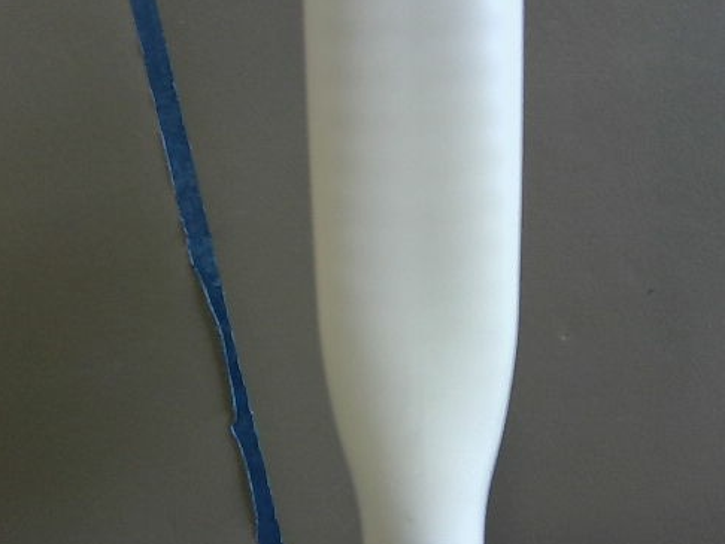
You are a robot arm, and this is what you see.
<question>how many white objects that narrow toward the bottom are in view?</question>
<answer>There is one.</answer>
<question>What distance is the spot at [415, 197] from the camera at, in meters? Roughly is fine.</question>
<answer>0.11</answer>
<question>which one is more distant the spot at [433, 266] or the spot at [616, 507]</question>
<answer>spot at [616, 507]</answer>
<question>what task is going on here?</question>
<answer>Can't tell from this frame, since no clear action is visible.</answer>
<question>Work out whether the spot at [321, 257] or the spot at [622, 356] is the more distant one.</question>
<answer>spot at [622, 356]</answer>
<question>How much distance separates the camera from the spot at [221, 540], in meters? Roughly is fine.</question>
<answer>0.28</answer>
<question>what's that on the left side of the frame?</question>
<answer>It's a thin blue strip with ragged edges, maybe tape or paper.</answer>
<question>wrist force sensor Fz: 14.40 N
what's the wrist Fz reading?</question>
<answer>The wrist Fz reading is 14.40 N.</answer>
